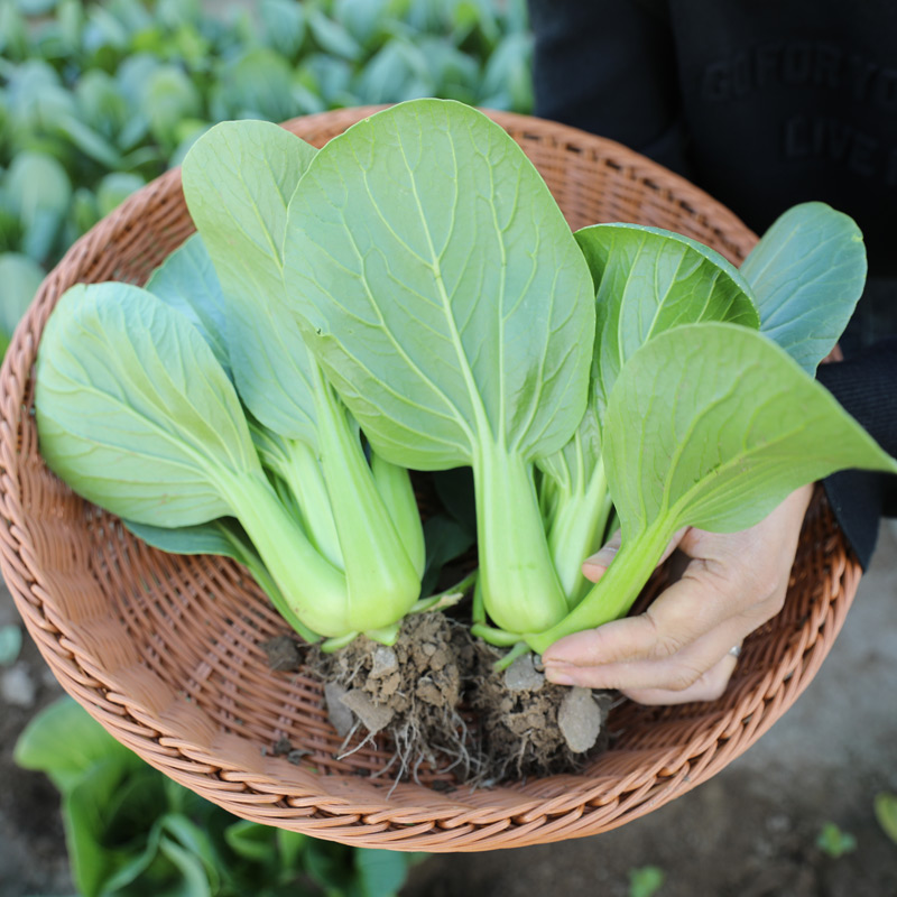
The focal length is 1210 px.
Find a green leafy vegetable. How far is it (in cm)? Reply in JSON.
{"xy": [451, 320], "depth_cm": 45.8}
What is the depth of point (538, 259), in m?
0.447
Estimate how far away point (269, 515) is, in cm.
49.8
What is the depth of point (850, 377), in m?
0.485
